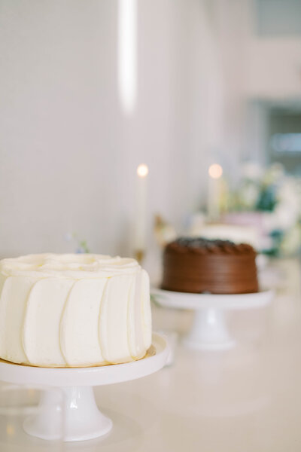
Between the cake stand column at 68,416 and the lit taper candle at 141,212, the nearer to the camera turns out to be the cake stand column.
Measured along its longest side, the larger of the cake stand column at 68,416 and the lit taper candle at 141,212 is the lit taper candle.
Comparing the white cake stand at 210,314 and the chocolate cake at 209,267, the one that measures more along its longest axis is the white cake stand.
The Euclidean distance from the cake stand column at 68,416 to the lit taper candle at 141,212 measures 0.87 m.
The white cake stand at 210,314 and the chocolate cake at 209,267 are 0.16 m apart.
